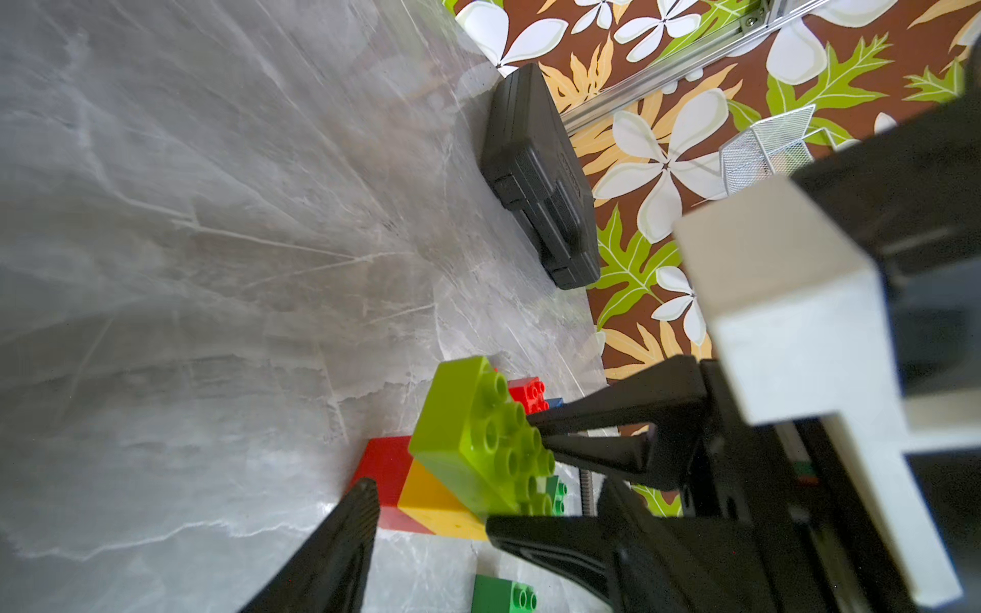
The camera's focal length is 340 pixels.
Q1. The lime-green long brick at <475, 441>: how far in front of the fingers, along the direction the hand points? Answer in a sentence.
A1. The along-axis distance from the fingertips to the lime-green long brick at <475, 441> works out to 0.011m.

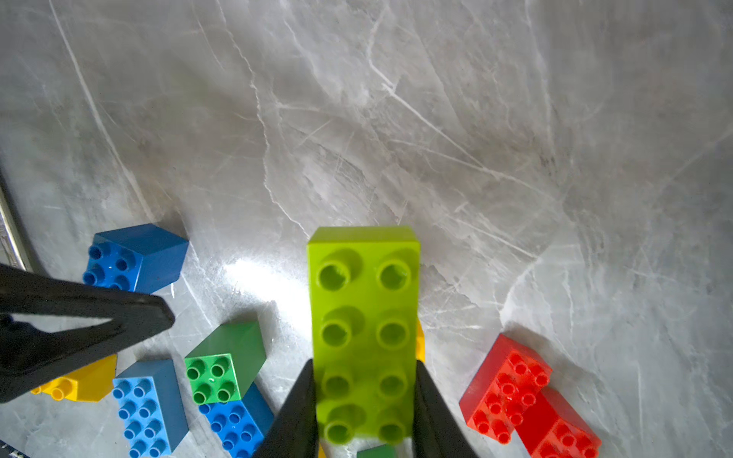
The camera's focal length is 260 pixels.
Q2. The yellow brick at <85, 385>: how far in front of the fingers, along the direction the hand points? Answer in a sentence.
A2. The along-axis distance from the fingertips to the yellow brick at <85, 385> works out to 0.056m.

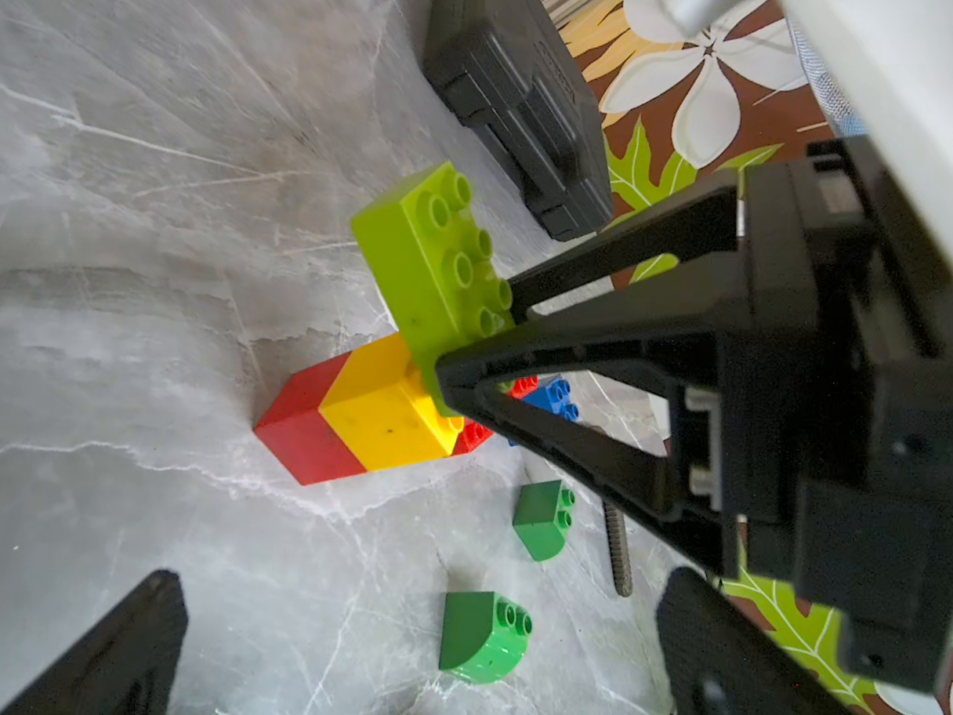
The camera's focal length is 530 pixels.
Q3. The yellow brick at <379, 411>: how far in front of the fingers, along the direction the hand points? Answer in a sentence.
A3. The along-axis distance from the fingertips to the yellow brick at <379, 411> works out to 0.079m.

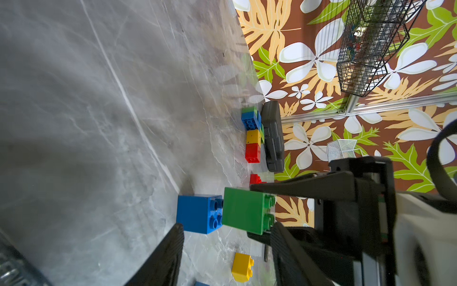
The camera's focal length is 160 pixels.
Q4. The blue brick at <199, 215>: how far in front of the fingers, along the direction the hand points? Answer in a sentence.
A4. The along-axis distance from the fingertips to the blue brick at <199, 215> works out to 0.049m.

